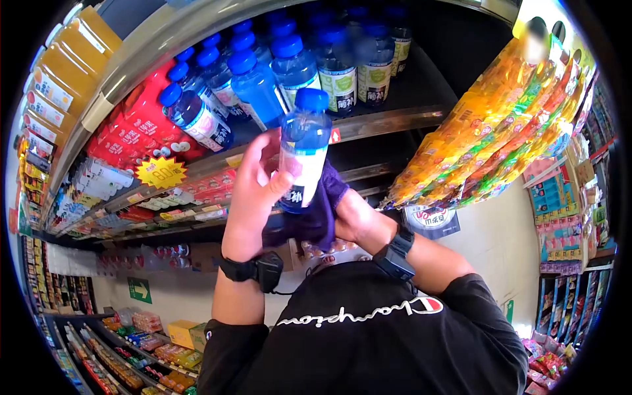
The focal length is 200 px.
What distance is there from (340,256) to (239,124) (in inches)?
44.34

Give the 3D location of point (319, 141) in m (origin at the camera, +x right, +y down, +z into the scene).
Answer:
(0.006, -0.059, 0.249)

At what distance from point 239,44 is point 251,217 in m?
0.257

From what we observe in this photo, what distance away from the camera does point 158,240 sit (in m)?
1.226

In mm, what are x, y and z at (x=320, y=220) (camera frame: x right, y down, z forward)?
(9, 48, 304)

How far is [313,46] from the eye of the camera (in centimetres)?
24.0

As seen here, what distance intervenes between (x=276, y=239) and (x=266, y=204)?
0.499ft

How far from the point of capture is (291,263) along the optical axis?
3.448 ft

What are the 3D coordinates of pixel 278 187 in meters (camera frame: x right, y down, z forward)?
(-0.041, -0.002, 0.223)

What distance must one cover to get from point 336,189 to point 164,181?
0.431 meters

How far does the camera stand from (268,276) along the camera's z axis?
274 millimetres

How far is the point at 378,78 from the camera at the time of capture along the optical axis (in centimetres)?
28.3

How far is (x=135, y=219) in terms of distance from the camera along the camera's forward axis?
25.43 inches

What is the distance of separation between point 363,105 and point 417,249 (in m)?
0.278

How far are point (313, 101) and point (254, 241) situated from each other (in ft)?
0.663

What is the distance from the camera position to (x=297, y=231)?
1.087ft

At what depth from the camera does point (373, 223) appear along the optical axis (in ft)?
0.976

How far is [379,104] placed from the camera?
36.1cm
